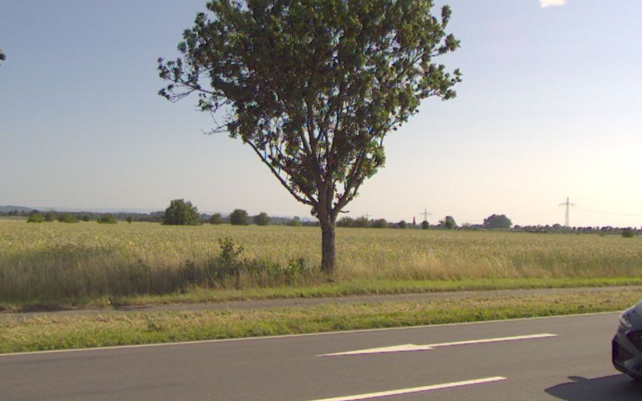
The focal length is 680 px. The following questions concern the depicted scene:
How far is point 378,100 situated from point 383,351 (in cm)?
1318

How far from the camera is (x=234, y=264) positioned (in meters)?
21.2

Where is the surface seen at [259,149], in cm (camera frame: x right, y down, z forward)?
(-201, -159, 2206)

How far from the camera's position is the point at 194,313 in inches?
491

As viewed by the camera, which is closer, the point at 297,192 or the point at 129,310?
the point at 129,310

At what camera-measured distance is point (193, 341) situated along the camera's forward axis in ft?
30.8

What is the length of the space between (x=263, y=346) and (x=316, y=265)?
13.6 m

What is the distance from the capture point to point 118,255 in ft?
72.0

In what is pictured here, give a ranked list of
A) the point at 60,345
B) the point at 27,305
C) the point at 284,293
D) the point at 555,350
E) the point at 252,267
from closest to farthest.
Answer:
the point at 60,345 → the point at 555,350 → the point at 27,305 → the point at 284,293 → the point at 252,267

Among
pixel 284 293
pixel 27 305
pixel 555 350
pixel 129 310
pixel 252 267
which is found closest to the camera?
pixel 555 350

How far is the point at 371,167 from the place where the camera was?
23.5 m

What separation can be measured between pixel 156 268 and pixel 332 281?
211 inches

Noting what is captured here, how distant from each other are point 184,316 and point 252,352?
12.0 feet

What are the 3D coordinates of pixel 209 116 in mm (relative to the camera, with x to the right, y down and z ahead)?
(-3596, -2592, 21825)

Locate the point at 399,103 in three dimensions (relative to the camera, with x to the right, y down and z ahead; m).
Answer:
(2.18, -2.63, 19.92)

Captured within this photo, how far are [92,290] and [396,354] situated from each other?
36.9ft

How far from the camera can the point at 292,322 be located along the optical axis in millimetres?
11733

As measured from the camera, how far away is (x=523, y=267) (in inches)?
1158

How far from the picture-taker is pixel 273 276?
840 inches

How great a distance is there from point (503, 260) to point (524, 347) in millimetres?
20778

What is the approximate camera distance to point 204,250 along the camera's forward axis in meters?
21.8

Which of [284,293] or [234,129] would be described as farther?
[234,129]

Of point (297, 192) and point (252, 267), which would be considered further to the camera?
point (297, 192)
